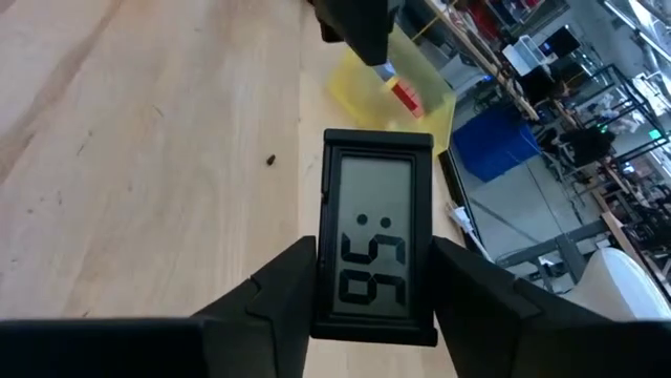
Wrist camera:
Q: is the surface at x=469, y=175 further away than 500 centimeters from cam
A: No
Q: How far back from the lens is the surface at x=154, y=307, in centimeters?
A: That's 19.2 centimeters.
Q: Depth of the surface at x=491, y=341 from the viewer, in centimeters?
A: Looks like 6.7 centimeters.
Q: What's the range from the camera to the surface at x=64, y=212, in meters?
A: Somewhere near 0.186 meters.
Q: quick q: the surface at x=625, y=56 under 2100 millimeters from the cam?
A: No
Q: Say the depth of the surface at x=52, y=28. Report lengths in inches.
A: It's 9.3 inches away.
